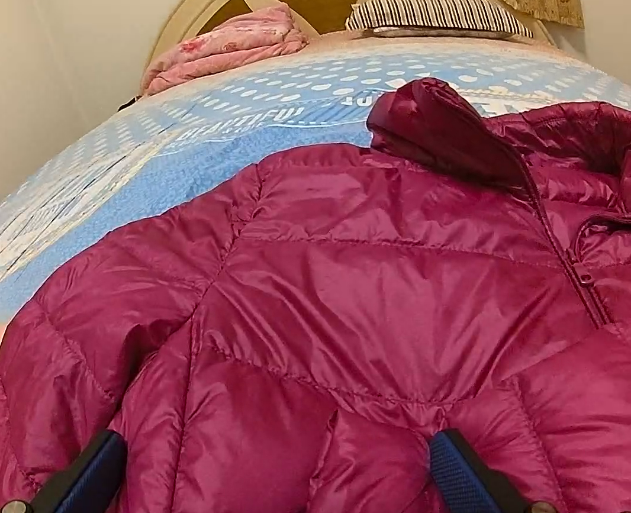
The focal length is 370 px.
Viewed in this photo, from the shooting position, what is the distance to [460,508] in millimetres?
71

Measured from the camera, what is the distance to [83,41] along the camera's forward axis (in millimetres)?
1430

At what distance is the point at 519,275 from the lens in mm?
127

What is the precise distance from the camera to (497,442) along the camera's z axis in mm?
85

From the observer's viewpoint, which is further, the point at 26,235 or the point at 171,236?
the point at 26,235

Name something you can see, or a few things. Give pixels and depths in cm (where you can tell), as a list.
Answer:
- blue bedspread [131,168]: 39.8 cm
- striped pillow [438,15]
- folded pink quilt [230,47]: 104.2 cm

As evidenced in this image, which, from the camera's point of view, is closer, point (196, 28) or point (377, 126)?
point (377, 126)

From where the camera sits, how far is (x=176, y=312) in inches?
4.68

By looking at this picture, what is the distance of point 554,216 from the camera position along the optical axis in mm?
161

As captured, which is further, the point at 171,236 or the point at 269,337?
the point at 171,236

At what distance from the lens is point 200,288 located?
12.9cm

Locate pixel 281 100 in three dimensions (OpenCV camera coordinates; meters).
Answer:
(-0.043, -0.226, 0.488)

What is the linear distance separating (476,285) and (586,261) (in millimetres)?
74

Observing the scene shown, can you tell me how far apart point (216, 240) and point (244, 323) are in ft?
0.17

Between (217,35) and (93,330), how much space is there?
1267 millimetres

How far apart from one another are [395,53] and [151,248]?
77.9 centimetres

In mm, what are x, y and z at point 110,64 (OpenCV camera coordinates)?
(-1017, -1086, 1521)

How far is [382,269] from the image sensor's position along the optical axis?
0.424 feet
